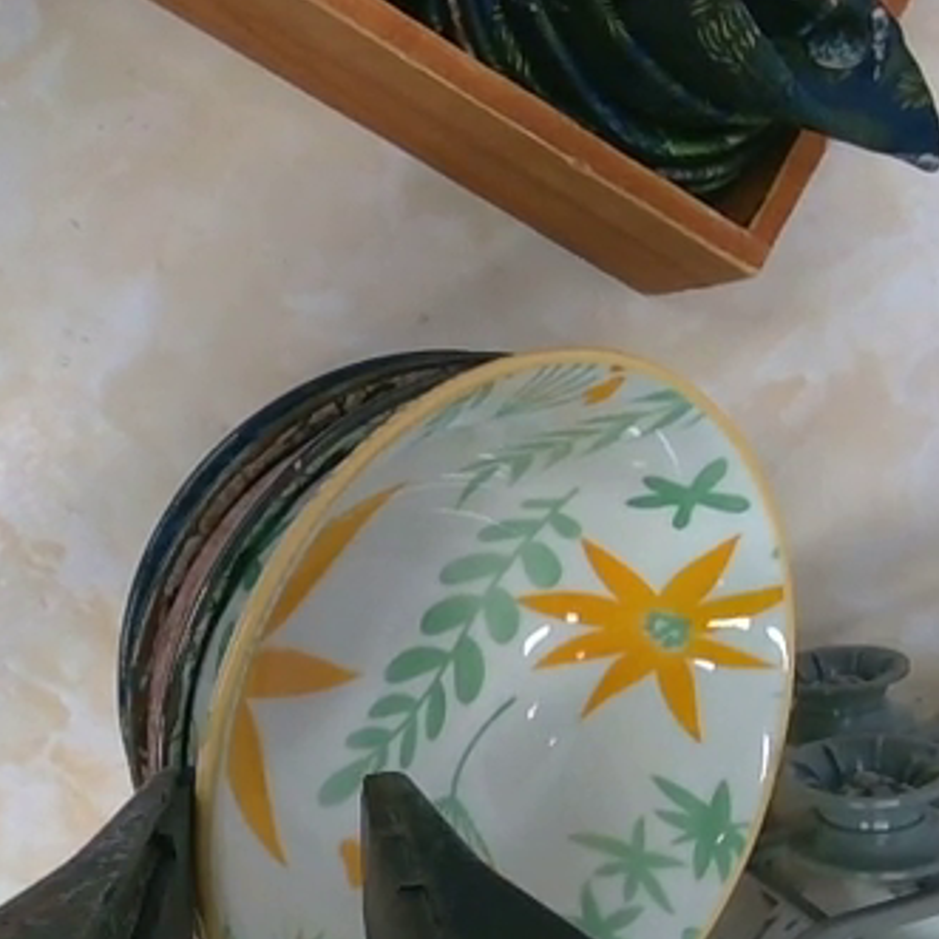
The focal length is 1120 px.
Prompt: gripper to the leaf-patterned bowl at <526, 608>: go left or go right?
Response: right

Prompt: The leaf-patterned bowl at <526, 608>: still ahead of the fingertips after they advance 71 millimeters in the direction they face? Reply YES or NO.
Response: NO

